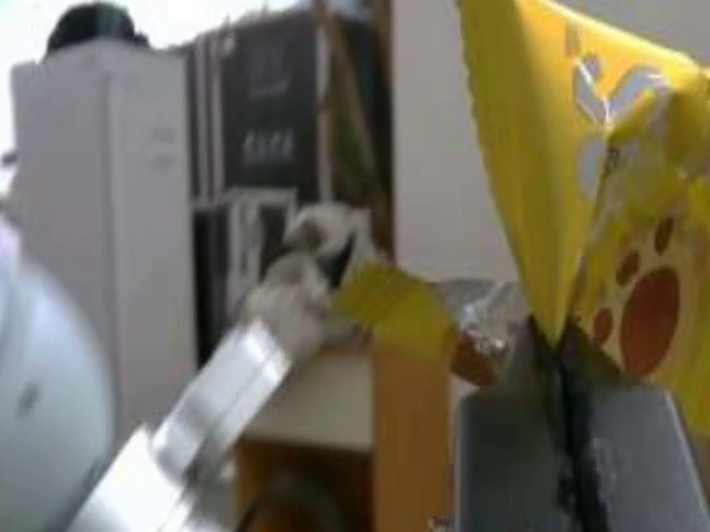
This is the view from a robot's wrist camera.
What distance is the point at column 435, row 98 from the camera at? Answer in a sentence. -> In camera coordinates, the point at column 435, row 98 has a depth of 2.56 metres.
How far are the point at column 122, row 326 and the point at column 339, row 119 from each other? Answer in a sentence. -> The segment joining the point at column 122, row 326 and the point at column 339, row 119 has a length of 1.25 metres.
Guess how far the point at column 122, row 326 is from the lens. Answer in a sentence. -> The point at column 122, row 326 lies at roughly 2.55 metres from the camera.
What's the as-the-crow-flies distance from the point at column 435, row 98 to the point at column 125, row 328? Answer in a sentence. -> The direct distance between the point at column 435, row 98 and the point at column 125, row 328 works out to 1.10 metres.
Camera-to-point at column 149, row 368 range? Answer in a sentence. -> The point at column 149, row 368 has a depth from the camera of 2.63 metres.
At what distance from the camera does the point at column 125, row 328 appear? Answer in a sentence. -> The distance from the camera to the point at column 125, row 328 is 2.56 metres.
